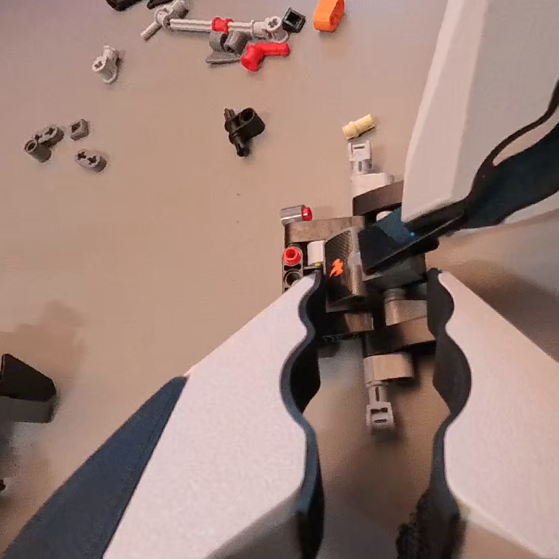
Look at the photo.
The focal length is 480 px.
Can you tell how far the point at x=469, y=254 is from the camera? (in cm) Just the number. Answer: 15
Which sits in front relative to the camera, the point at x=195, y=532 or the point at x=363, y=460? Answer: point at x=195, y=532
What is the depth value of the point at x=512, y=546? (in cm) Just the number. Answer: 6
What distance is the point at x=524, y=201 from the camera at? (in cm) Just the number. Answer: 10
